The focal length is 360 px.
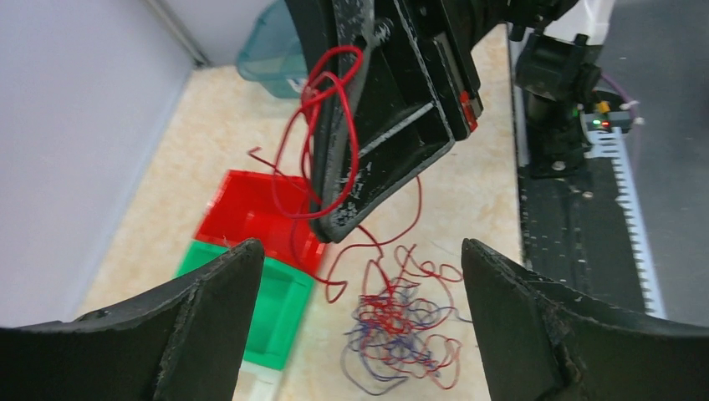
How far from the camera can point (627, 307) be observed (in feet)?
1.269

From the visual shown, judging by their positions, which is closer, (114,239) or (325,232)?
(325,232)

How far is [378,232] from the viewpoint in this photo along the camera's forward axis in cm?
52.1

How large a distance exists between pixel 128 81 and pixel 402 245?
66.8 cm

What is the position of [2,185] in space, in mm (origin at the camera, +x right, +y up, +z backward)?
(-546, 24, -545)

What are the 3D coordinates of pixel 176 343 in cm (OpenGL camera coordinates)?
(-4.1, -3.2, -8.1)

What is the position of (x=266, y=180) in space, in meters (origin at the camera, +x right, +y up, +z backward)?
(-0.138, 0.030, -0.529)

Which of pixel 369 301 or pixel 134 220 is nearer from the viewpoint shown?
pixel 369 301

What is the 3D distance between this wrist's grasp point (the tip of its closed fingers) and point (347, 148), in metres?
0.042

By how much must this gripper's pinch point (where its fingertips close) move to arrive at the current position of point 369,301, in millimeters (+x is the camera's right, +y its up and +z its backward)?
(11, -113, -327)

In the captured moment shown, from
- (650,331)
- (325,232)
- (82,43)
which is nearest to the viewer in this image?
(650,331)

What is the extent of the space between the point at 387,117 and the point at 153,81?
2.701 ft

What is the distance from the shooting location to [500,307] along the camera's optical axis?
105 millimetres

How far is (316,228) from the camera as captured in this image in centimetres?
15.2

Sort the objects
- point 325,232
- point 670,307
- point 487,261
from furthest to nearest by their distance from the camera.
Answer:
point 670,307, point 325,232, point 487,261

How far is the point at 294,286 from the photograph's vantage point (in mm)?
467

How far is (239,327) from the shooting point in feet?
0.394

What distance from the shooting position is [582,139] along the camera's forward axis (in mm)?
482

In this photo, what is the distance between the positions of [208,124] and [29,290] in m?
0.414

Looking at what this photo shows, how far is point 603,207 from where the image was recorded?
44.2 cm

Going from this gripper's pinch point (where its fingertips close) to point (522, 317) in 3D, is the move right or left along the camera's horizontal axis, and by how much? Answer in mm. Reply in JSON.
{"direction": "right", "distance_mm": 41}

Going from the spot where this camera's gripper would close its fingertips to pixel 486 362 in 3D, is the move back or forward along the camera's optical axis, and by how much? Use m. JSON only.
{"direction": "back", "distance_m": 0.032}

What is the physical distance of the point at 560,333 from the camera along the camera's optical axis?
7.3 centimetres

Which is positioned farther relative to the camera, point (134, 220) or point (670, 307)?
point (134, 220)

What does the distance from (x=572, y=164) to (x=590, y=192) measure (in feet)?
0.144

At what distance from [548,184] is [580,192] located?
0.129 feet

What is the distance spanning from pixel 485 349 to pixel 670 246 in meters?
0.422
